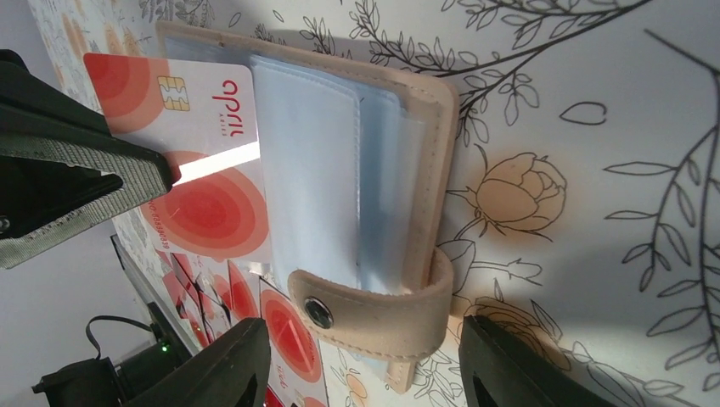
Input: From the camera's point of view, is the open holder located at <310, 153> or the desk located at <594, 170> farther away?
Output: Given the desk located at <594, 170> and the open holder located at <310, 153>, the farther one from the lens is the open holder.
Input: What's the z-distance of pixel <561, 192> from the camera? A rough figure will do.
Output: The distance between the camera and pixel <561, 192> comes out to 7 cm.
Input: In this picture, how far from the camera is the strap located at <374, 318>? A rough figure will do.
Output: The camera sees the strap located at <374, 318> at a depth of 8 cm.
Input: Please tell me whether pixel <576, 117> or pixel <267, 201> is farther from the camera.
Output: As for pixel <576, 117> and pixel <267, 201>, the farther away is pixel <267, 201>.
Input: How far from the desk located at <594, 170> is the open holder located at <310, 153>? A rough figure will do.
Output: In the real scene, the open holder located at <310, 153> and the desk located at <594, 170> are separated by 7 cm, point to point.
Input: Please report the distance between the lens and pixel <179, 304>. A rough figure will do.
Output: Along the camera's viewing axis, pixel <179, 304> is 39 cm out.
